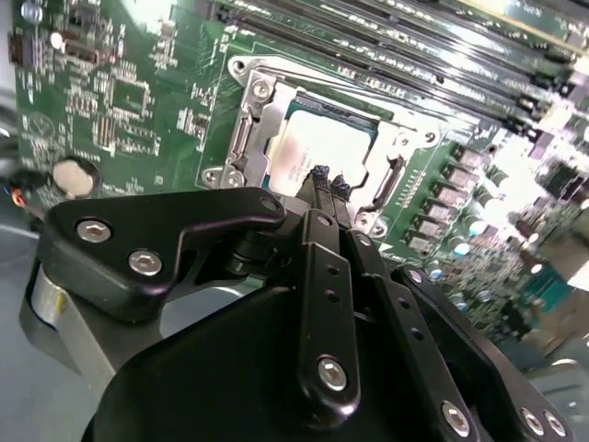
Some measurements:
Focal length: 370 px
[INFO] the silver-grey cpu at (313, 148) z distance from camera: 17.0 centimetres
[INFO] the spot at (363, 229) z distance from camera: 19.6 centimetres
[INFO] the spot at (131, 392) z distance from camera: 5.2 centimetres
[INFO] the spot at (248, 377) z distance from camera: 6.3 centimetres
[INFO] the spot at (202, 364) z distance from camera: 6.1 centimetres
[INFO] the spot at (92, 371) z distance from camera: 6.6 centimetres
